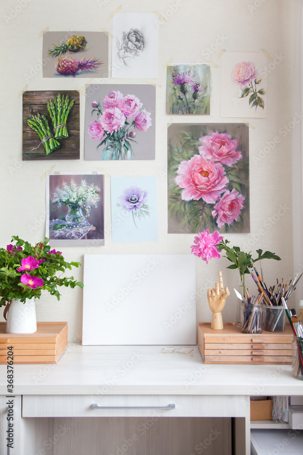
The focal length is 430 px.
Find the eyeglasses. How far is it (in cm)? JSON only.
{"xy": [177, 350], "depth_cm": 195.7}
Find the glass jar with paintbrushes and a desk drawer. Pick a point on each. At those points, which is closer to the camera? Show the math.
Glass jar with paintbrushes: at (252, 315), depth ≈ 183.3 cm
Desk drawer: at (133, 406), depth ≈ 161.9 cm
Compare the depths: 161.9 < 183.3
Closer: desk drawer
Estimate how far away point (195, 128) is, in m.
2.091
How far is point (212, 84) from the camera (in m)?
2.097
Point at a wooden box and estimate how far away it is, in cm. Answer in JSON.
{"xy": [243, 346], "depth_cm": 179.5}
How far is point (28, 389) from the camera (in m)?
1.600
